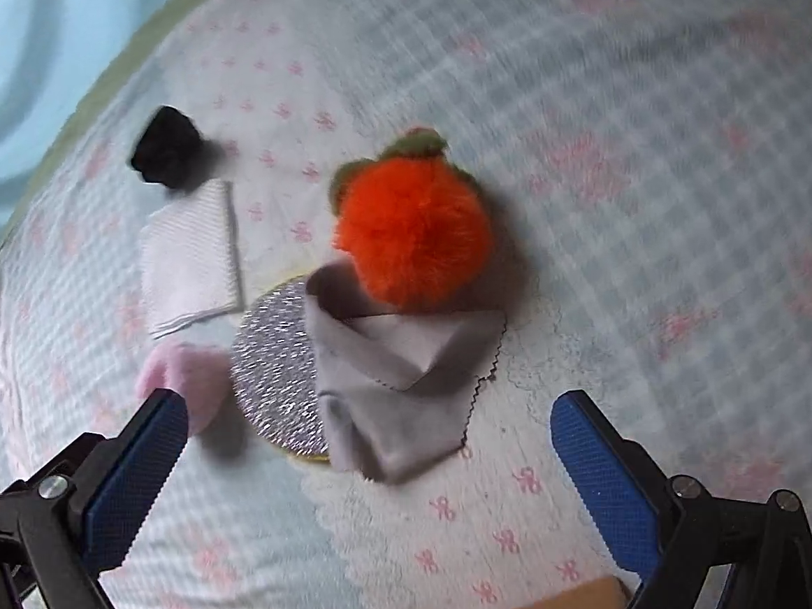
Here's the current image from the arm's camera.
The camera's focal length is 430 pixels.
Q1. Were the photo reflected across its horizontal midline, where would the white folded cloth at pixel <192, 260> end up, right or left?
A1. Left

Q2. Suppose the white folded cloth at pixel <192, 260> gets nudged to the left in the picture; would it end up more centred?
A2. No

